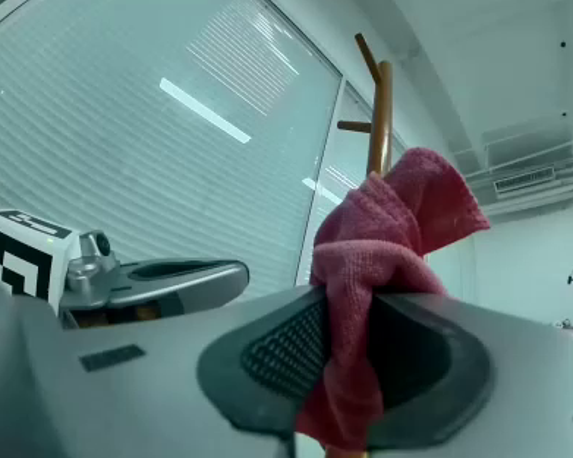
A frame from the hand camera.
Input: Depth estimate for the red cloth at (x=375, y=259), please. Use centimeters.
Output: 9.1
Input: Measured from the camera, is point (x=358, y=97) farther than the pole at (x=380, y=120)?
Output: yes
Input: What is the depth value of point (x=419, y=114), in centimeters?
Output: 158.0
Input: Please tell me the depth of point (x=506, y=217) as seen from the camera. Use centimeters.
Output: 213.3
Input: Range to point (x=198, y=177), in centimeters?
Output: 56.9
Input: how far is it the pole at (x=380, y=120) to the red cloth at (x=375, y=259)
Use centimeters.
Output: 25.2
